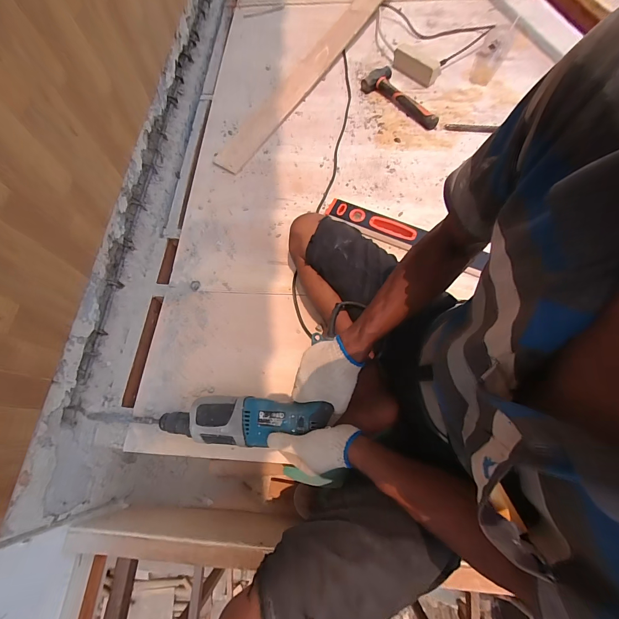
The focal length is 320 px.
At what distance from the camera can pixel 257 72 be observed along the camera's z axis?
1064mm

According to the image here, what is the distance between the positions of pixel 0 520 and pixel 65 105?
0.668 meters

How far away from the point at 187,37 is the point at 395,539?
1.288m

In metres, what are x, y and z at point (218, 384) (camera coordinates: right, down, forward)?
(-0.201, 0.166, 0.705)

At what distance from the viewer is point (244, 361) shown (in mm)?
721

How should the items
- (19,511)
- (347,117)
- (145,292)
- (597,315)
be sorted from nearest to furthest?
(597,315) → (19,511) → (145,292) → (347,117)

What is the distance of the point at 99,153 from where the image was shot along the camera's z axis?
63.3cm

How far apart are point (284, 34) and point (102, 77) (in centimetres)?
80.3

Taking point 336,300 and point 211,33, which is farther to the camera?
point 211,33

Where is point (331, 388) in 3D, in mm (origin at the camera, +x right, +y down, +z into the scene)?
(37, 132, 533)

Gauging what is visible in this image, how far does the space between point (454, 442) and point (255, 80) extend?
1.195m

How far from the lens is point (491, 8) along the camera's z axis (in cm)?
115.7

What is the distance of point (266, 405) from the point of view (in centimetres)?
57.5

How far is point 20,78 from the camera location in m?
0.459

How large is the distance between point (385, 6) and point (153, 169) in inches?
40.52

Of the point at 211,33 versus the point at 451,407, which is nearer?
the point at 451,407

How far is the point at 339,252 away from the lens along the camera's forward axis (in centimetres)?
66.9

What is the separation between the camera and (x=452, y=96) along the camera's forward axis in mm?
1033

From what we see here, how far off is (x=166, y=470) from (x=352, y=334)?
66.3 centimetres

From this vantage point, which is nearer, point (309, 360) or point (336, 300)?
point (309, 360)

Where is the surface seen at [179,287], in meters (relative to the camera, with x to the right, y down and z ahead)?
(-0.327, -0.056, 0.800)

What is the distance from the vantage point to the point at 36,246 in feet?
1.676

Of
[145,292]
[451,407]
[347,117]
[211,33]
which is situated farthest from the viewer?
[211,33]
